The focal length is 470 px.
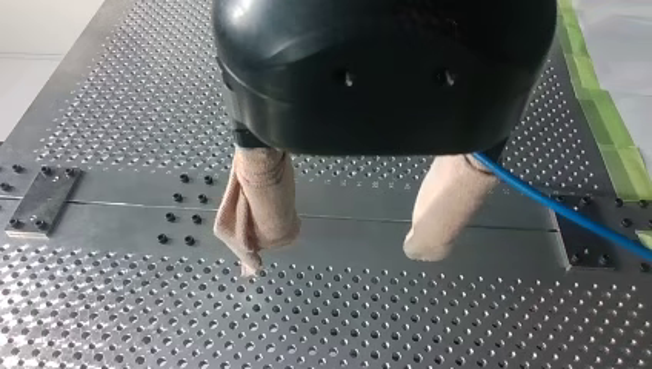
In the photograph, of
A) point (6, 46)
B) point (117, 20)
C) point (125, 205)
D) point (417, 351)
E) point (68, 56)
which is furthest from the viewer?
point (6, 46)

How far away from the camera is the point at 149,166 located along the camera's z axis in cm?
59.4

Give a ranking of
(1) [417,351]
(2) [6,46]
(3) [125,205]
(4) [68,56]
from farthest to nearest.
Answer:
(2) [6,46], (4) [68,56], (3) [125,205], (1) [417,351]

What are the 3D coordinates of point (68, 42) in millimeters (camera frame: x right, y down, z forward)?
(-987, -589, 1760)

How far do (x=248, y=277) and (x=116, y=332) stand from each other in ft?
0.45

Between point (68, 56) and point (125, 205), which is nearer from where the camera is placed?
point (125, 205)

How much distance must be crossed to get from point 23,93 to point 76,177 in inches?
55.36

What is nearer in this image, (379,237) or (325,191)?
(379,237)

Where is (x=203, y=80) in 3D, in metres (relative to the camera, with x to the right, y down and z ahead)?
(-0.192, -0.178, 0.704)

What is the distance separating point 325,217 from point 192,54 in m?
0.39

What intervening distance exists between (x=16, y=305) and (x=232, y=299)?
0.22m

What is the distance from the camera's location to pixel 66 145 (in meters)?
0.62

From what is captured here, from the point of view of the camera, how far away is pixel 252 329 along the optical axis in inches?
18.08

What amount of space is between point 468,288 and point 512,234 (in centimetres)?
9.4

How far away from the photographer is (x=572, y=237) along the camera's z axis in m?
0.53

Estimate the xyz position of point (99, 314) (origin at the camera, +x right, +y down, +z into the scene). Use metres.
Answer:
(-0.232, 0.115, 0.469)

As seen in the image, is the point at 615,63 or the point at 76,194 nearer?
the point at 76,194

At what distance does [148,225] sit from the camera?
0.54 metres

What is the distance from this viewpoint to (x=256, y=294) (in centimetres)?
48.3

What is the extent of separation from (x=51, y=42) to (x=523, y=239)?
188.2 cm

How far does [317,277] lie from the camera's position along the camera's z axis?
496 millimetres

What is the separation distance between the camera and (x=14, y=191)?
1.854 feet

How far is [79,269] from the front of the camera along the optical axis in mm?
500
